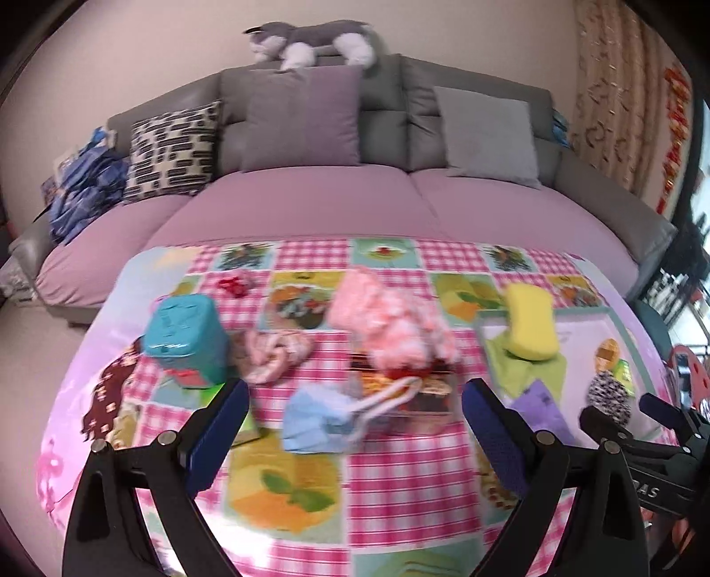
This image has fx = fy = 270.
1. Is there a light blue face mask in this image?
Yes
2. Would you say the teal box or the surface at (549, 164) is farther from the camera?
The surface at (549, 164)
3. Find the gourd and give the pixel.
Not in view
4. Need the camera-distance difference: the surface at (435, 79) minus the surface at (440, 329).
~574 millimetres
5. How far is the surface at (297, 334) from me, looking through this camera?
~310 millimetres
